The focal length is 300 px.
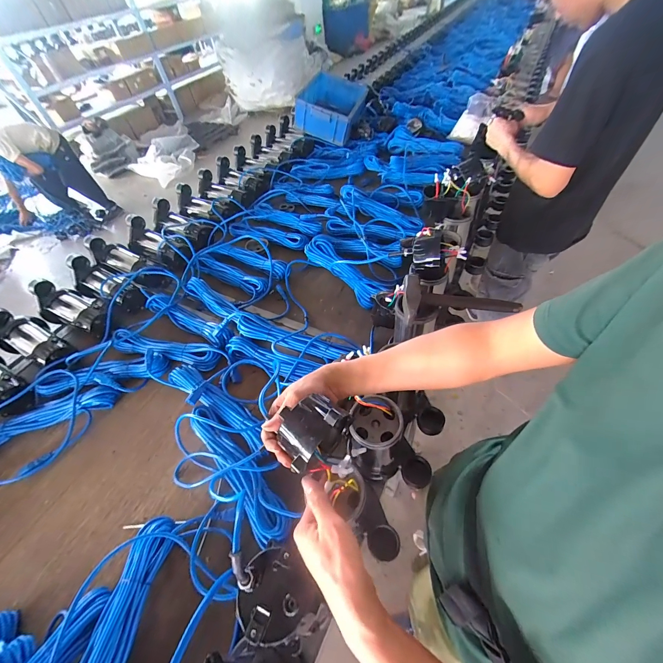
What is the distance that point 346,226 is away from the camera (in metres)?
1.181

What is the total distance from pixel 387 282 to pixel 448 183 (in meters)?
0.325

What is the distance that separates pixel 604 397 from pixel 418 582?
473 millimetres

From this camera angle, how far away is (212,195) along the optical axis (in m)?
1.375

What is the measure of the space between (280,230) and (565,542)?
3.875ft

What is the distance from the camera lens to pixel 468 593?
34.6cm

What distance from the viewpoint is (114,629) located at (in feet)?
1.547

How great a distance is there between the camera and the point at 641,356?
246 millimetres

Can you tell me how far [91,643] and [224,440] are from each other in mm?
335

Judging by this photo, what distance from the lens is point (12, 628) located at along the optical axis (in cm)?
52.0

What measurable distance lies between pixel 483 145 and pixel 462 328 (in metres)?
0.925

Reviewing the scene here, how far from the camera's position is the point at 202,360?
826mm

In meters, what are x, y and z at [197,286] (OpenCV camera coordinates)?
(-0.443, -0.150, 1.003)

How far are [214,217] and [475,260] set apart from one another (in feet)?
3.349

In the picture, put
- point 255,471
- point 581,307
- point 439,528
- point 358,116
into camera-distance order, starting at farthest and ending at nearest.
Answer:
point 358,116, point 255,471, point 439,528, point 581,307

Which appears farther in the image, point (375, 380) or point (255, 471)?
point (255, 471)

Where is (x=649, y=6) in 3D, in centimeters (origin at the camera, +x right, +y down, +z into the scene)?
(66.6, -68.0, 63.6)

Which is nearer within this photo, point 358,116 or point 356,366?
point 356,366

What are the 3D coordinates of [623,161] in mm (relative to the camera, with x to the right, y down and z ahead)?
(787, -458, 817)

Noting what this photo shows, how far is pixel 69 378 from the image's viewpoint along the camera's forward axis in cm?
85.4

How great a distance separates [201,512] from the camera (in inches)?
24.55

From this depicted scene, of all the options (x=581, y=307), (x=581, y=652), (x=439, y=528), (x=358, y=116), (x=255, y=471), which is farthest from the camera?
(x=358, y=116)

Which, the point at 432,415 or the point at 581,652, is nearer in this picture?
the point at 581,652
